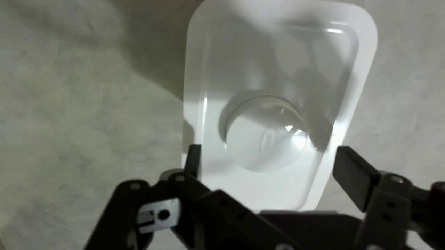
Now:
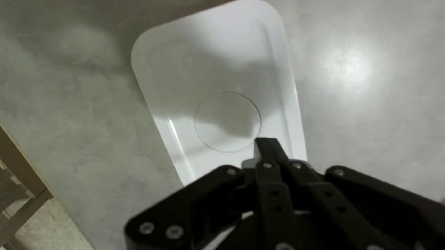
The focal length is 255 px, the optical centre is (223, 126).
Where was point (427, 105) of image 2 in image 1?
[386, 161]
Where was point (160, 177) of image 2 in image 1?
[112, 158]
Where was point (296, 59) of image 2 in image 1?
hidden
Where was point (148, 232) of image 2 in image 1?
on the gripper
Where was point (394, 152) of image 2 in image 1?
[345, 193]
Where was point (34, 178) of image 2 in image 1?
out of view
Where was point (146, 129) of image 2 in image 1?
[117, 102]
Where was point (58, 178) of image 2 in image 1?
out of view
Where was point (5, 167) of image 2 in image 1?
out of view
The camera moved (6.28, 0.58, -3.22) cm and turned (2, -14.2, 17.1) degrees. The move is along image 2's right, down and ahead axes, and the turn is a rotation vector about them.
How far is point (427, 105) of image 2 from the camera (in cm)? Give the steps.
Same point in image 1: (386, 161)
Lens distortion: small
Without the rotation = (386, 161) rotated by (-2, 14.2, -17.1) degrees = (500, 107)
Disparity in x = 500 - 427 = 73 px
Pixels from centre = 500 - 223 = 277 px
Depth = (focal length * move right - pixels from centre * move ahead) / disparity = (255 * 6.28 - 277 * (-3.22)) / 73 = (1601.4 - (-891.94)) / 73 = 2493.34 / 73 = 34.2 cm
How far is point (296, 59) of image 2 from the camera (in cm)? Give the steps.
Same point in image 1: hidden, so can't triangulate
Depth ≈ 32.4 cm
